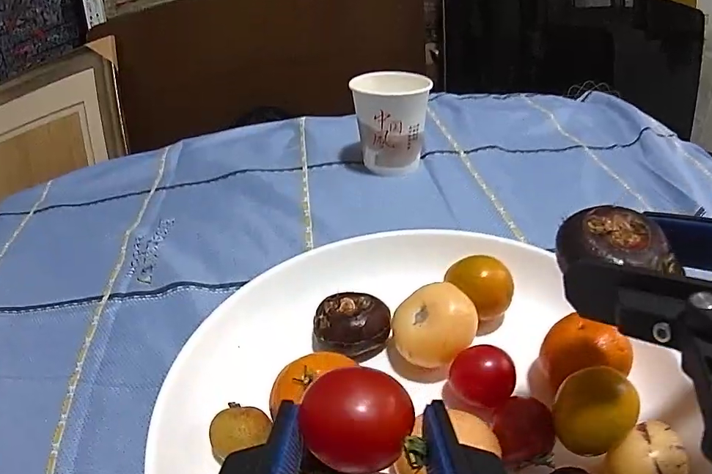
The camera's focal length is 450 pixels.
**Question:** From this photo, how wide is the red tomato at pixel (357,422)? Report lengths in cm. Reply in plain English.
**Answer:** Somewhere near 2.8 centimetres.

**Question:** How far off is the blue tablecloth at pixel (73,275) from the white plate at pixel (220,377)? Report lengths in cm. Reply in plain English.
**Answer:** Around 20.7 centimetres.

